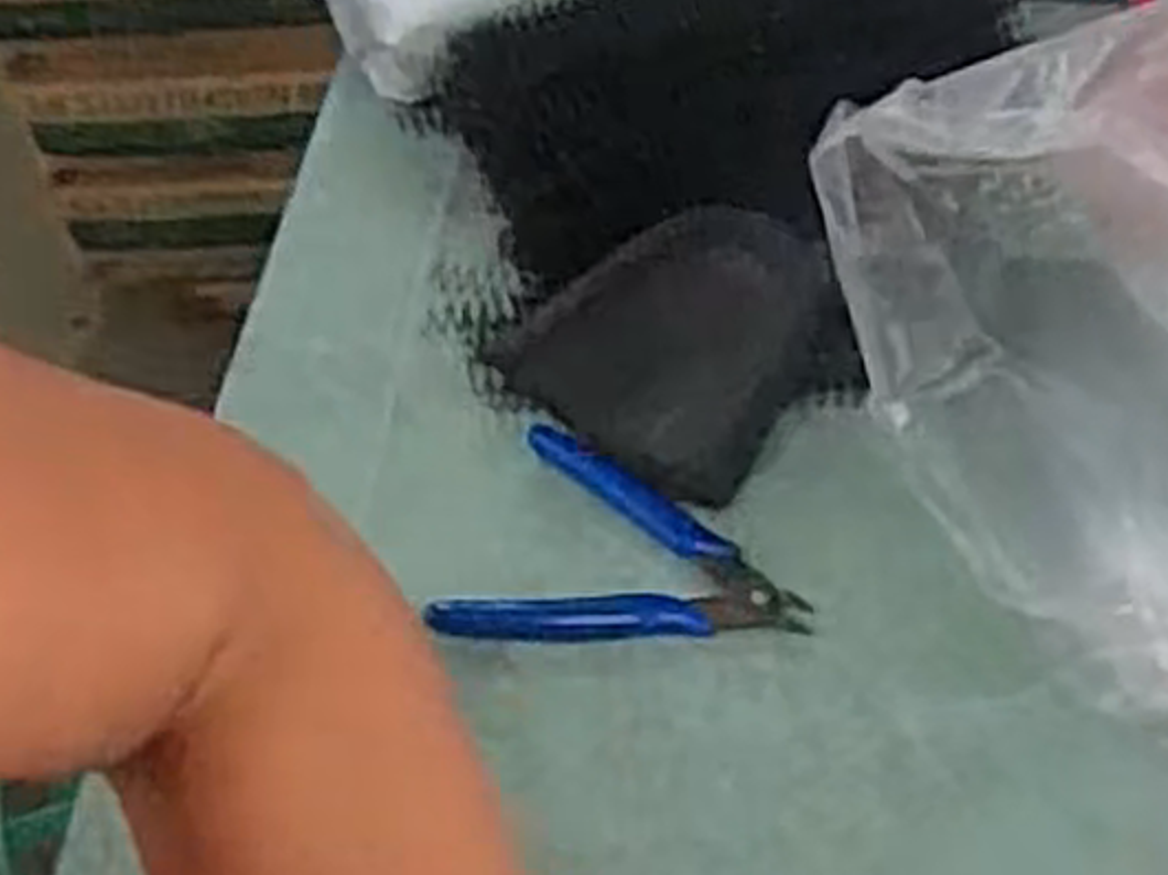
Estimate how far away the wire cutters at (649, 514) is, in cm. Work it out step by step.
Edges: (423, 609), (812, 609)
Real size ~ 13.4 cm
Size in pixels = 812 - 423 = 389 px
Focal length ~ 1750 px
Distance = focal length * real size / size in pixels = 1750 * 13.4 / 389 = 60.3 cm
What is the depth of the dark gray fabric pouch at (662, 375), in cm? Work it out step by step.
Edges: (768, 215), (604, 457)
Real size ~ 11.0 cm
Size in pixels = sqrt((768 - 604)**2 + (457 - 215)**2) = 292 px
Distance = focal length * real size / size in pixels = 1750 * 11.0 / 292 = 65.9 cm
